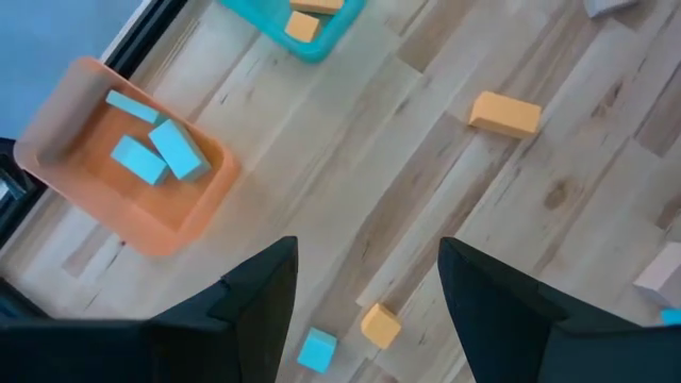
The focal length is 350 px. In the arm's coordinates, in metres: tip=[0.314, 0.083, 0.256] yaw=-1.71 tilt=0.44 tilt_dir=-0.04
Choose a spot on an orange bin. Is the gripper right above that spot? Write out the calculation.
Orange bin: pixel (155, 220)
Where the gripper would land: (365, 234)
Gap right in the picture ≈ -0.237 m
Gap up in the picture ≈ 0.017 m
Picture right, in the arm's axes = (cos(yaw), sin(yaw)) = (cos(-1.71), sin(-1.71)) = (-0.139, -0.990)
Picture up, in the arm's axes = (-sin(yaw), cos(yaw)) = (0.990, -0.139)
Move = gap right * picture right + gap up * picture up = -0.237 * (-0.139, -0.990) + 0.017 * (0.990, -0.139) = (0.050, 0.232) m
New position = tip + move = (0.314, 0.083) + (0.050, 0.232) = (0.364, 0.315) m
Distance to move = sqrt(0.050^2 + 0.232^2) = 0.237 m
Lined up (within 0.02 m)? 0.237 >= 0.02, so no
